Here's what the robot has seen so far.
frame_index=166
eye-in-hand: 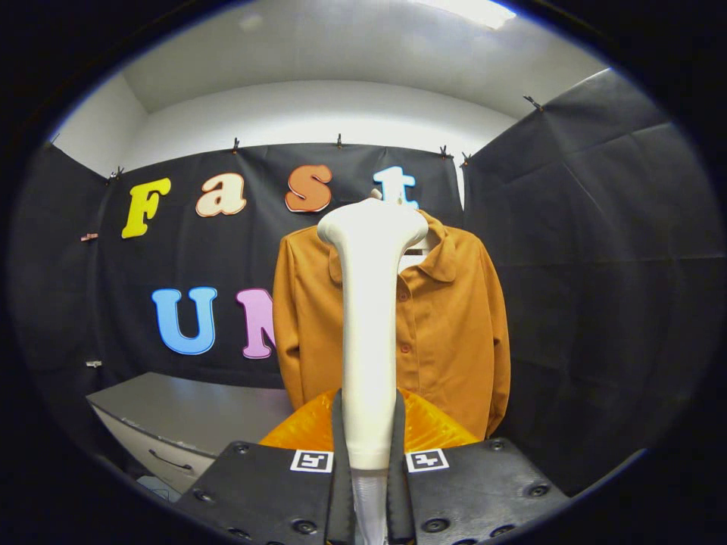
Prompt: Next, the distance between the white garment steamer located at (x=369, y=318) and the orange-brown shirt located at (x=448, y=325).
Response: 0.321m

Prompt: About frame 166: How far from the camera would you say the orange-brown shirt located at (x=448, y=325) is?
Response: 0.406m

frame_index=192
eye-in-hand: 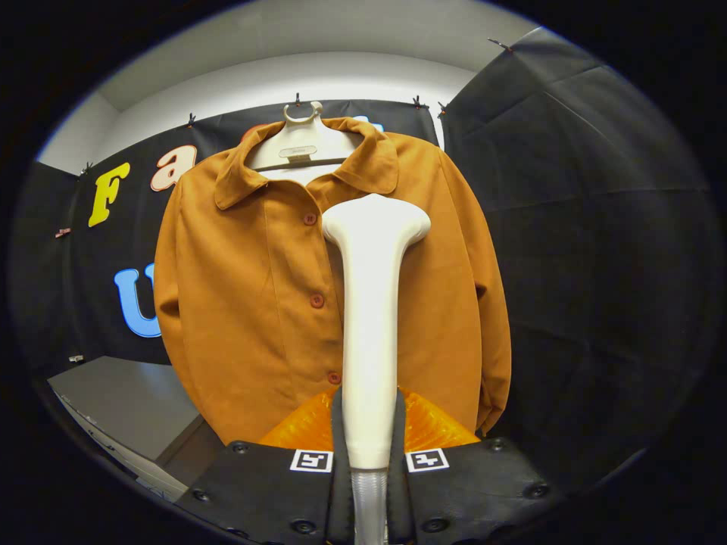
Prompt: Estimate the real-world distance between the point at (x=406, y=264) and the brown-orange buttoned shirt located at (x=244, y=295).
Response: 0.180m

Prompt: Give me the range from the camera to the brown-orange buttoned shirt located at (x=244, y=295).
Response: 0.246m

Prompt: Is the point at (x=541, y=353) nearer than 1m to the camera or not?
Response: yes

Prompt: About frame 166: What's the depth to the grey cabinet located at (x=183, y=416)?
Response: 0.312m

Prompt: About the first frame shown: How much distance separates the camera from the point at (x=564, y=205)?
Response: 0.570m

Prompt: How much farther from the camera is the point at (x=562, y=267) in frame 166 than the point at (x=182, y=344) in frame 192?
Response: 0.355m

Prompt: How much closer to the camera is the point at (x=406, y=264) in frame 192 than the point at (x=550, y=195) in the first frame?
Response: 0.362m

